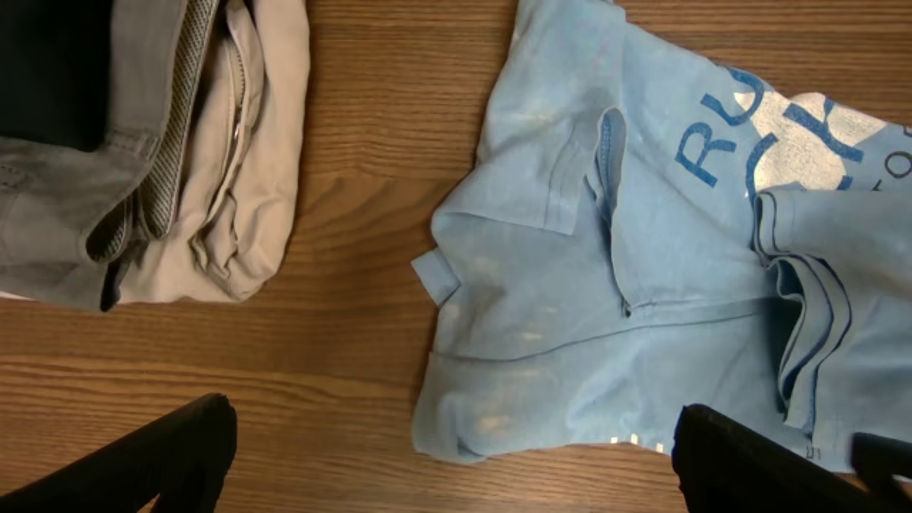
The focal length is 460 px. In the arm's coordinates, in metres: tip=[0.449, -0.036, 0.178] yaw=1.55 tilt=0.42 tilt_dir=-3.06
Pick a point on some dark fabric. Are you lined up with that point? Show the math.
Dark fabric: at (54, 30)
Spot straight below the gripper: (471, 304)
Offset right in the picture ≈ -0.150 m
Offset up in the picture ≈ 0.113 m
Picture right, in the arm's axes = (cos(yaw), sin(yaw)) = (cos(1.55), sin(1.55)) = (0.021, 1.000)
Picture up, in the arm's axes = (-sin(yaw), cos(yaw)) = (-1.000, 0.021)
Move = offset right × picture right + offset up × picture up = -0.150 × (0.021, 1.000) + 0.113 × (-1.000, 0.021) = (-0.116, -0.148) m
Target = tip + move = (0.449, -0.036) + (-0.116, -0.148) = (0.333, -0.184) m
Length of the move = √((-0.116)² + (-0.148)²) = 0.188 m
Lined up (within 0.02 m)? 0.188 ≥ 0.02, so no
